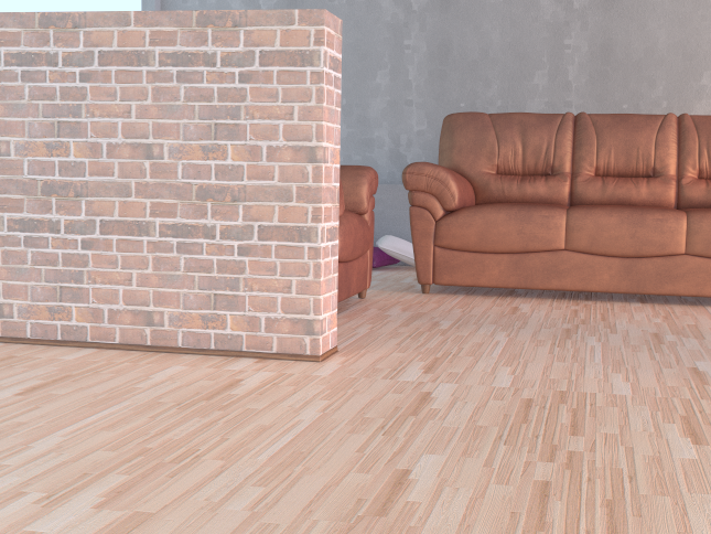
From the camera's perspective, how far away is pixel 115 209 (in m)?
3.13

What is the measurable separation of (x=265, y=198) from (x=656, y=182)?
2.85 metres

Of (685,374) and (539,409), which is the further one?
(685,374)

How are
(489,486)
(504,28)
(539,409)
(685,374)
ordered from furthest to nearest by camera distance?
(504,28)
(685,374)
(539,409)
(489,486)

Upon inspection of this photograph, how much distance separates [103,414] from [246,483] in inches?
25.4

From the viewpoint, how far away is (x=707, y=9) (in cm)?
605

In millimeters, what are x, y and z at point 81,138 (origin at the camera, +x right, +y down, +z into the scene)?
(-862, -404, 3131)

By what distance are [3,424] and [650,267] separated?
128 inches

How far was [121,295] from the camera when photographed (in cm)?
314

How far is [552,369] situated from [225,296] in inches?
40.7

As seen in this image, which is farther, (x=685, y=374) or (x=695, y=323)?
(x=695, y=323)

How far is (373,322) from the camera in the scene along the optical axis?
3.85 meters

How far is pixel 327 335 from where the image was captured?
121 inches

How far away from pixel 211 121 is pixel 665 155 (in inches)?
119

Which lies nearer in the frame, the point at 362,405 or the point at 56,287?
the point at 362,405

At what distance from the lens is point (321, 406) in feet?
7.91

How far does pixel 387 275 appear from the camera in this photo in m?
5.81

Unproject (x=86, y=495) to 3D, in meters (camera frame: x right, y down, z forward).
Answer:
(-0.47, 0.40, 1.72)

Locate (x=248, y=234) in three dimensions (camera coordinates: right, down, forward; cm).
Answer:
(-33, -10, 303)

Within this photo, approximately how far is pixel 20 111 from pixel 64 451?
154cm

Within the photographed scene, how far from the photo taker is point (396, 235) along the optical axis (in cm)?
646

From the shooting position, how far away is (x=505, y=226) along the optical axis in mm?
4706

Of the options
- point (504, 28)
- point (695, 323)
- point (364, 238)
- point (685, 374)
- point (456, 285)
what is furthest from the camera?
point (504, 28)
